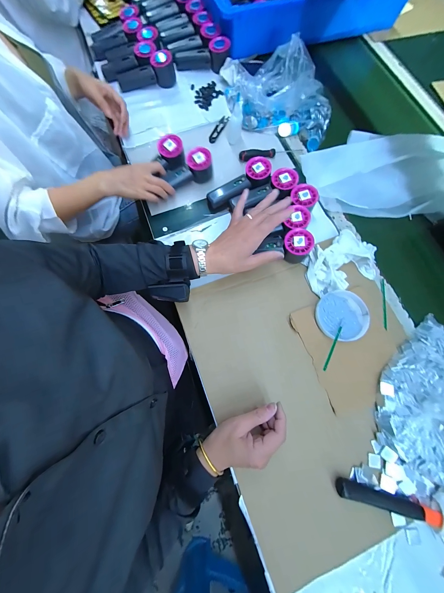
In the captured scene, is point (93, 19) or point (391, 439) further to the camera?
point (93, 19)

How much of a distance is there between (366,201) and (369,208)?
20 millimetres

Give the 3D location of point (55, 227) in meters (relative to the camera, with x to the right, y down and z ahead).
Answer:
(-0.348, -0.145, 0.456)

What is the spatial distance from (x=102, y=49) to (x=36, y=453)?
0.986 meters

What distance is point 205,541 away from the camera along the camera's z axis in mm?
901

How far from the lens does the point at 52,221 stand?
0.449 m

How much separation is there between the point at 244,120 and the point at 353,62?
1.581ft

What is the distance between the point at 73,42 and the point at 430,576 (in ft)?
5.448

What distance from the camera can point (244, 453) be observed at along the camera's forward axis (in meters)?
0.317

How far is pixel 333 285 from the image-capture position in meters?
0.448

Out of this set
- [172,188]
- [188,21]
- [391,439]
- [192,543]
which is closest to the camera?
[391,439]

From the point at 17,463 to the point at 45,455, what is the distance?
1.5cm

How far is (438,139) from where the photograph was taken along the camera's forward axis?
0.516 metres

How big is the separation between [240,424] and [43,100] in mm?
704

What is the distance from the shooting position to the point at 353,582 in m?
0.338

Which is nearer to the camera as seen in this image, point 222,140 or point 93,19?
point 222,140

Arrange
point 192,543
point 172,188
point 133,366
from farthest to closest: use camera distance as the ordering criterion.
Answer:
point 192,543 > point 172,188 > point 133,366

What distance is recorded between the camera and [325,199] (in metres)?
0.512

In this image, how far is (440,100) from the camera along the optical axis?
66.0 centimetres

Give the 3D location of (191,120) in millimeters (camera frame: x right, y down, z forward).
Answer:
(-82, -475, 589)

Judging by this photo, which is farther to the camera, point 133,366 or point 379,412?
point 379,412

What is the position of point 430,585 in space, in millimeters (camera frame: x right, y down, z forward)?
(316, 437, 330)

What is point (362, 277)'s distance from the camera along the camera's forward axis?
1.545ft
